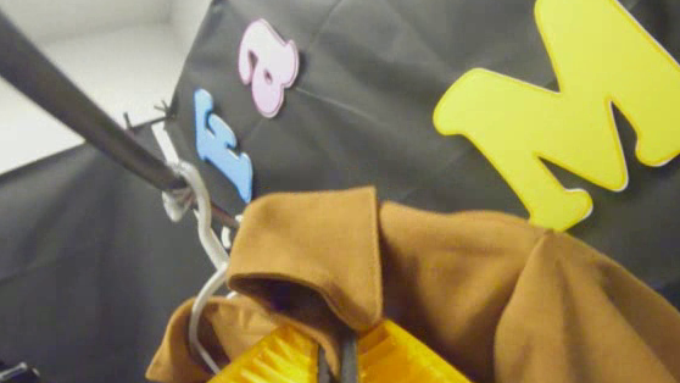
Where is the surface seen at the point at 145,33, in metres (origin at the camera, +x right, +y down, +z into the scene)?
(-1.191, -1.059, 1.988)

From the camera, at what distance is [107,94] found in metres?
1.752

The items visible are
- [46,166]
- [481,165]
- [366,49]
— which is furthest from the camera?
[46,166]

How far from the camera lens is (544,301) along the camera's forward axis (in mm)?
112

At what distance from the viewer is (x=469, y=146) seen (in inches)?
22.32

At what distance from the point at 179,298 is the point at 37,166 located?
0.726m

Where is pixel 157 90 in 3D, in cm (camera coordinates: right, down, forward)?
(-96.9, -58.4, 185.0)

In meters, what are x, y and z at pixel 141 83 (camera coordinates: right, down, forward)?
(-1.068, -0.632, 1.835)

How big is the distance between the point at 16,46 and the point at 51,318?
129.1 centimetres

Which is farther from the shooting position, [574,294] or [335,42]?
[335,42]

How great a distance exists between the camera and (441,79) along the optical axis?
57.1 centimetres

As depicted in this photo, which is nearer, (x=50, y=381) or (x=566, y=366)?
(x=566, y=366)

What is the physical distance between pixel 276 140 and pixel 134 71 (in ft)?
4.847

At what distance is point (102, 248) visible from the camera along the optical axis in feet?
3.535

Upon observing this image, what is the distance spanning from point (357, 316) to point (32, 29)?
2460 mm

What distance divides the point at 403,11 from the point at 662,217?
0.533 m

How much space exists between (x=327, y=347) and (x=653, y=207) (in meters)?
0.483

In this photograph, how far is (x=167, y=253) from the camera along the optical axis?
44.36 inches

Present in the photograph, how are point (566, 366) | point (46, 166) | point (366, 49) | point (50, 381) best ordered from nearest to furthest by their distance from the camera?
point (566, 366)
point (366, 49)
point (50, 381)
point (46, 166)

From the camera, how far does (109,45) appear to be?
1847mm

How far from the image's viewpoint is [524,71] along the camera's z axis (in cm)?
46.7

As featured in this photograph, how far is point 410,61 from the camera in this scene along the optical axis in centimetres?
60.3

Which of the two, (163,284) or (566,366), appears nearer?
(566,366)
